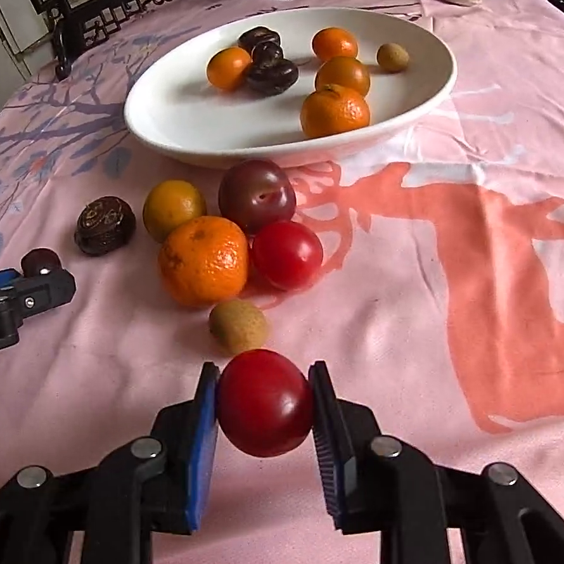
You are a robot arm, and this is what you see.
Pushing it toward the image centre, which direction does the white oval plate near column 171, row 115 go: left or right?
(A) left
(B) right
(B) right
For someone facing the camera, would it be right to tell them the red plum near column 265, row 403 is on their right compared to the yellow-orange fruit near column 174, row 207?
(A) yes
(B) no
(B) no
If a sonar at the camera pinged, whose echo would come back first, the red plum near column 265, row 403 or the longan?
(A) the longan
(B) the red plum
(B) the red plum
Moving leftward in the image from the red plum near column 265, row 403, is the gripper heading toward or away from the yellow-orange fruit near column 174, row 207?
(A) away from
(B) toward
(B) toward
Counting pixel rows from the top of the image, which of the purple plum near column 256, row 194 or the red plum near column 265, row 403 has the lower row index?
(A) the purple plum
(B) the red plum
(A) the purple plum
